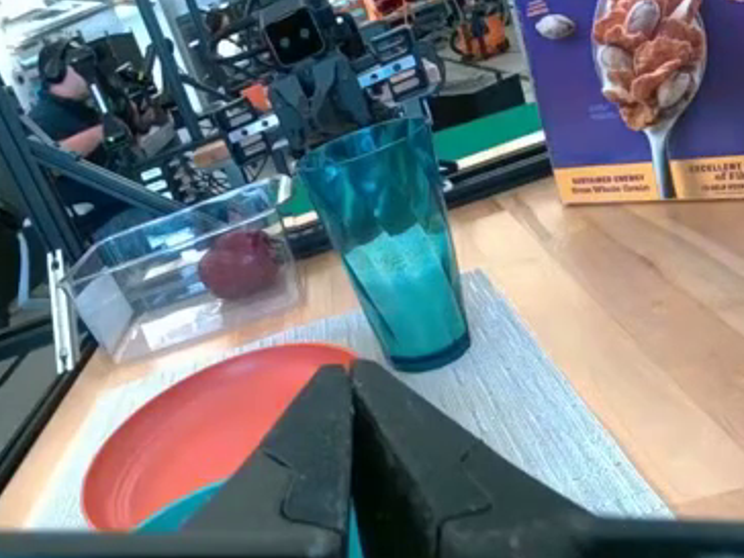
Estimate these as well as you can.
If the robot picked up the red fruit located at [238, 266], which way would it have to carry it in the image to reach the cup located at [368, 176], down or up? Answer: up
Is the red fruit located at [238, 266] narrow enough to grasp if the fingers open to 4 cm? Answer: No.
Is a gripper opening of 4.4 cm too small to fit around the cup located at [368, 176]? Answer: Yes.
